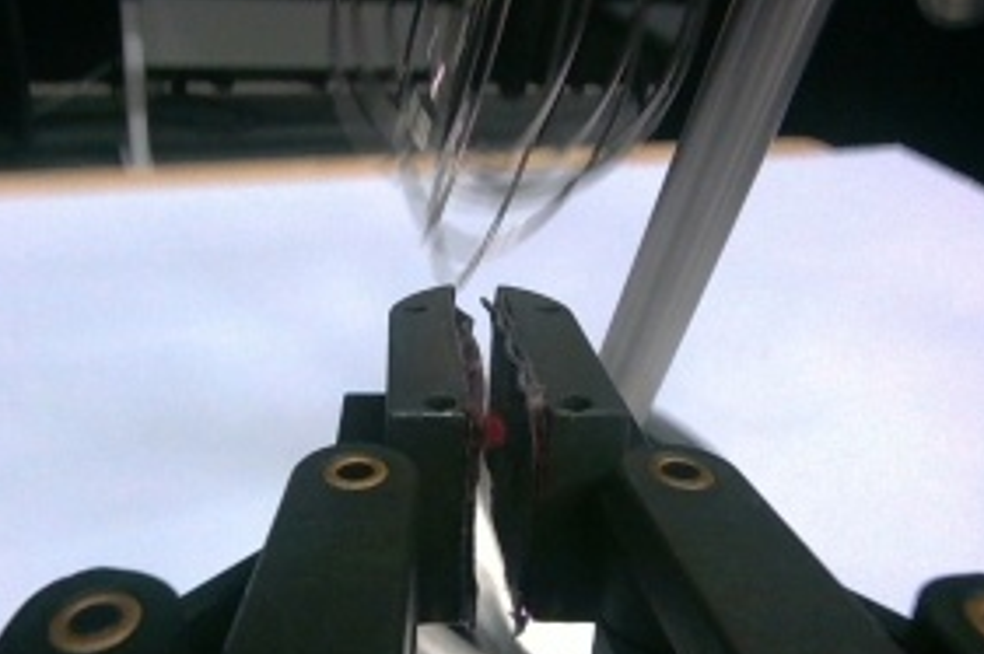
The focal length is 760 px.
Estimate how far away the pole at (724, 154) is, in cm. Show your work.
True size ≈ 1.9 cm
Endpoints: (681, 137), (759, 168)
Size in pixels = √((759 − 681)² + (168 − 137)²) = 84 px
Depth = focal length × true size / size in pixels = 760 × 1.9 / 84 = 17.2 cm
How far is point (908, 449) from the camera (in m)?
0.31
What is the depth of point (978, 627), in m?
0.06
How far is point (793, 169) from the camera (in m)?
0.55
